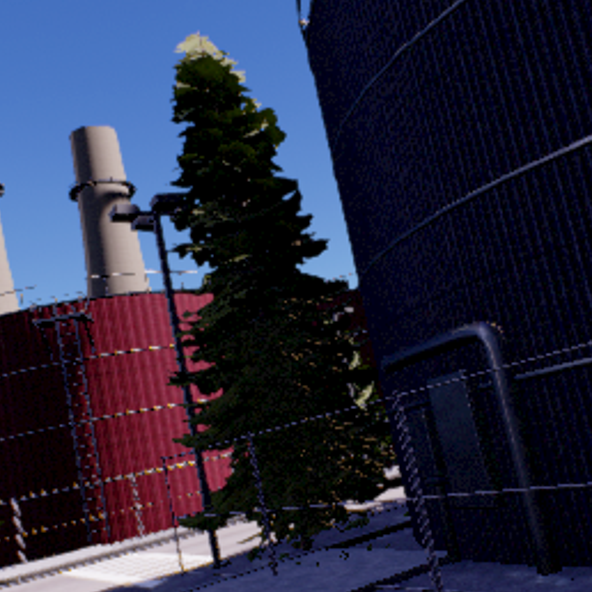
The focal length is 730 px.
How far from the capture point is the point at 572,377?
1061 centimetres

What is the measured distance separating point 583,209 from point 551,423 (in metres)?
3.27

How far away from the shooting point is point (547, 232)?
35.8 feet

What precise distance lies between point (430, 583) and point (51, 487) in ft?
95.5

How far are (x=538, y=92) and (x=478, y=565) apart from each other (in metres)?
7.89

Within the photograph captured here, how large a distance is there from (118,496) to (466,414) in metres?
28.4

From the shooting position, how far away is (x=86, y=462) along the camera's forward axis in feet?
121

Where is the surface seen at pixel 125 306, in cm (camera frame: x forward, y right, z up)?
(3922, -870, -60)

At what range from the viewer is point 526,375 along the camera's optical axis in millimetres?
11239

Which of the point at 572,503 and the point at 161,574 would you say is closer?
the point at 572,503

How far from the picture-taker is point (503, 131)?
11.5 metres

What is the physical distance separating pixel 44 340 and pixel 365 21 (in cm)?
2794

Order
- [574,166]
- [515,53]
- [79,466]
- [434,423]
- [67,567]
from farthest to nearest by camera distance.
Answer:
[79,466] > [67,567] > [434,423] > [515,53] > [574,166]

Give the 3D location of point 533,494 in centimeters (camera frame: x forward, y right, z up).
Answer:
(1076, 363, -302)

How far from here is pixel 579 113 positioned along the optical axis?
10513mm

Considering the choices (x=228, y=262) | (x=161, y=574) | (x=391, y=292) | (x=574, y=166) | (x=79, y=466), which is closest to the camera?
(x=574, y=166)

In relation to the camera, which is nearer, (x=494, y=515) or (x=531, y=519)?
(x=531, y=519)

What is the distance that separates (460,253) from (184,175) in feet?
31.8

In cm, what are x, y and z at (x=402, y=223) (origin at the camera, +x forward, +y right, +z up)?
(1380, 207, 135)

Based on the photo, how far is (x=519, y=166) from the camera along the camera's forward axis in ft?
36.9

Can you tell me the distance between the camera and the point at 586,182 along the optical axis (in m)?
10.4

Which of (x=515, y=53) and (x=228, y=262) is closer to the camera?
(x=515, y=53)

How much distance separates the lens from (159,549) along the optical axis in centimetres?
2914
